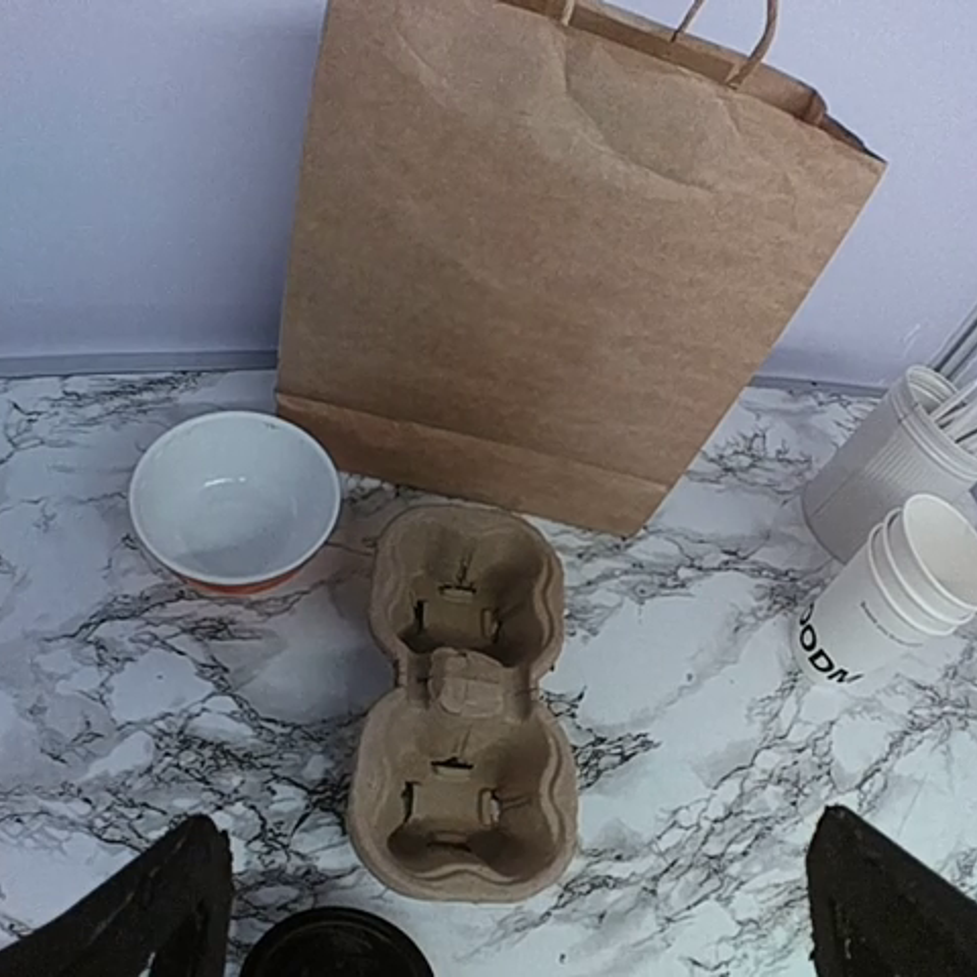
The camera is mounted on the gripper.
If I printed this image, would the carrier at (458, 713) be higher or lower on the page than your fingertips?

Higher

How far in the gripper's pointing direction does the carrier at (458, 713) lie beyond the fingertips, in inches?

About 7.3 in

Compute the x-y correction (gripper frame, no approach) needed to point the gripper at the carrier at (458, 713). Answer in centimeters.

Left 2.7 cm; down 13.8 cm

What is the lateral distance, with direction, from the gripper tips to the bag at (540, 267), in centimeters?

Right 1.2 cm

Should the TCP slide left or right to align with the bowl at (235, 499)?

Left

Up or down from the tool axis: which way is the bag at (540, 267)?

Up

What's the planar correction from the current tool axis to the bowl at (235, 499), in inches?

Left 6.6 in; down 2.9 in

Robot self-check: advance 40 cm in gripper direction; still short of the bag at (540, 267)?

No

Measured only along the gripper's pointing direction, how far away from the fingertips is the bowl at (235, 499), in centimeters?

About 29.0 cm

